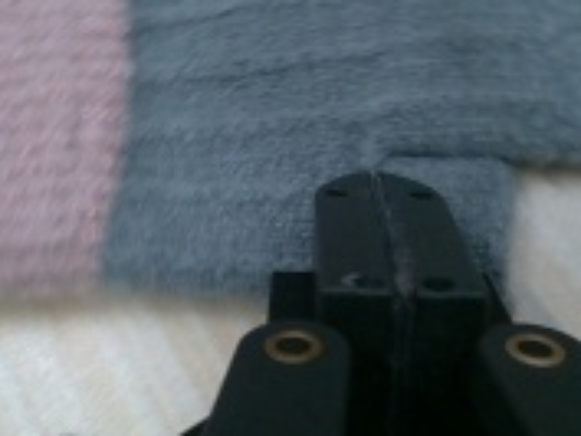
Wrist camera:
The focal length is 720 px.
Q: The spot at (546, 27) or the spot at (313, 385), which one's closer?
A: The spot at (313, 385)
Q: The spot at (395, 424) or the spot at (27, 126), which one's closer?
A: The spot at (395, 424)
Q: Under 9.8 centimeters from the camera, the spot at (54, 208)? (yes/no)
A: No
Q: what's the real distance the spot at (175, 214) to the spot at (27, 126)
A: 3.4 centimeters
